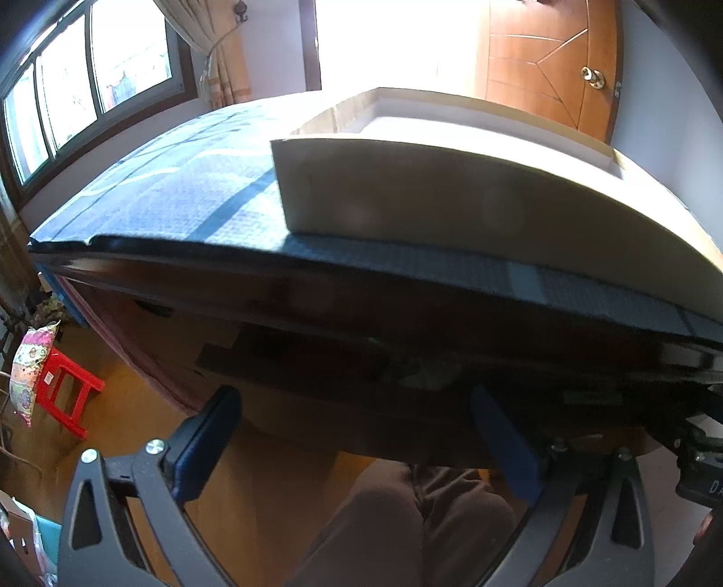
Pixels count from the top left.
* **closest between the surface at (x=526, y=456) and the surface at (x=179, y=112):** The surface at (x=526, y=456)
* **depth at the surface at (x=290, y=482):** 0.717 m
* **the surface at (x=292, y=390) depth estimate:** 0.117 m
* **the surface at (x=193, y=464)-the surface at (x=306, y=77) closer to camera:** The surface at (x=193, y=464)
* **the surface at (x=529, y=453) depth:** 0.061 m
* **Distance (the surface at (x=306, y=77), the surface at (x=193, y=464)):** 1.422 m
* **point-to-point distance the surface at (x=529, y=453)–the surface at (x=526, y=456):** 0.002 m
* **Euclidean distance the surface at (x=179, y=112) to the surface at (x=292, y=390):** 1.561 m
